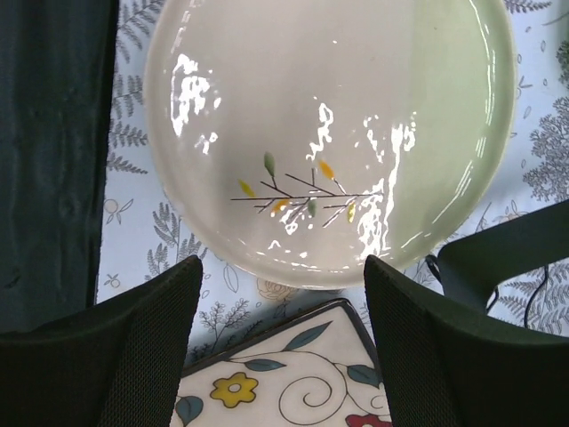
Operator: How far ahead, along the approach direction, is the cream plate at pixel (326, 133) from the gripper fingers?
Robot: 3.4in.
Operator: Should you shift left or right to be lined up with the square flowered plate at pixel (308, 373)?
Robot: Right.
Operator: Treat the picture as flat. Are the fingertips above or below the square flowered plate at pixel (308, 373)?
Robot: Above.
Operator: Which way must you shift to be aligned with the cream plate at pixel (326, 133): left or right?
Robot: Right.
